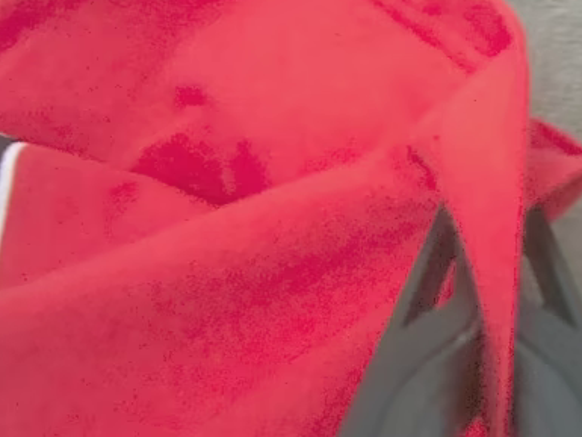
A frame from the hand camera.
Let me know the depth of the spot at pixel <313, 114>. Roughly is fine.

around 17 centimeters

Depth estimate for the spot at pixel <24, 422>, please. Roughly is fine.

around 15 centimeters

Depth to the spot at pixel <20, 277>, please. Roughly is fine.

around 18 centimeters

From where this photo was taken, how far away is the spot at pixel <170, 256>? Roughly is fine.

around 15 centimeters

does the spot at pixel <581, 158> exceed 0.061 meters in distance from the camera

yes

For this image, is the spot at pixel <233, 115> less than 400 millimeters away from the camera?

yes

